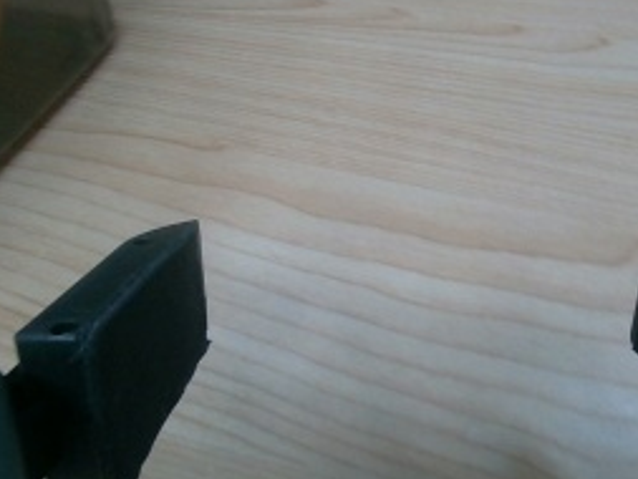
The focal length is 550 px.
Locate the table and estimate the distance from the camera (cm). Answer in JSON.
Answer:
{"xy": [487, 104], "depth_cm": 18.6}

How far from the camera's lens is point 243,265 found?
15.5 cm

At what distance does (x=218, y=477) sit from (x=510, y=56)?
173 mm

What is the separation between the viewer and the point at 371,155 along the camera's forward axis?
176 millimetres

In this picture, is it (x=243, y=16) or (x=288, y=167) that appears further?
(x=243, y=16)

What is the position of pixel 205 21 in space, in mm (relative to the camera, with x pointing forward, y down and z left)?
(233, -92, 47)

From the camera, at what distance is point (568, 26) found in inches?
8.27

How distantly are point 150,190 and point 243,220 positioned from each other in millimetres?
34

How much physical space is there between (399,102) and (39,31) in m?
0.128

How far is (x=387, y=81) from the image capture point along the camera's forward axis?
19.8 cm

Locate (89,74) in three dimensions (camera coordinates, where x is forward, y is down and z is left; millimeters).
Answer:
(216, -64, 88)

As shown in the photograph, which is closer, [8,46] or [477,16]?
[8,46]

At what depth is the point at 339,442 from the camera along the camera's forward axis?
123 millimetres

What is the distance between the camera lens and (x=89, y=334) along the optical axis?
66 millimetres

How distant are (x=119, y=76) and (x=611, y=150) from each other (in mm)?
179

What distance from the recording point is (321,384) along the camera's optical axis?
5.19 inches

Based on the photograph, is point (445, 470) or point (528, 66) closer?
point (445, 470)

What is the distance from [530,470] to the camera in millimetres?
115
